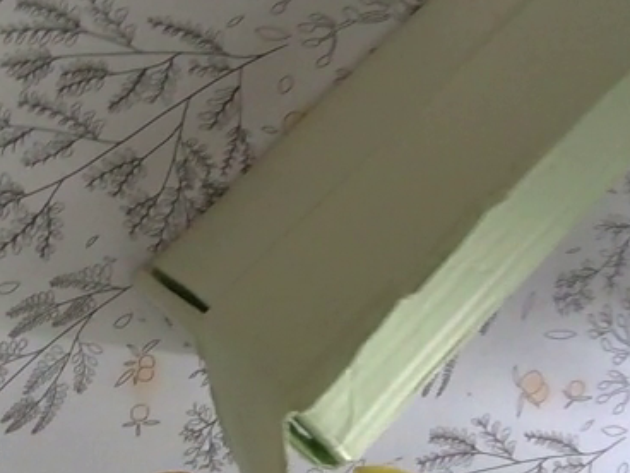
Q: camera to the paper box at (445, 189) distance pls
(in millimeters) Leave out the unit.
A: 132
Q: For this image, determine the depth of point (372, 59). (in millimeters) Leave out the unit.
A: 233
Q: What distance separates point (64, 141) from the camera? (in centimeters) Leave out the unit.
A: 20.4
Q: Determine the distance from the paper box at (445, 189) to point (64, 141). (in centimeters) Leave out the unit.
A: 12.8
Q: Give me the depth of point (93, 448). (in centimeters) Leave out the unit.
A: 20.8
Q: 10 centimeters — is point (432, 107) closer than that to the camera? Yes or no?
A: no
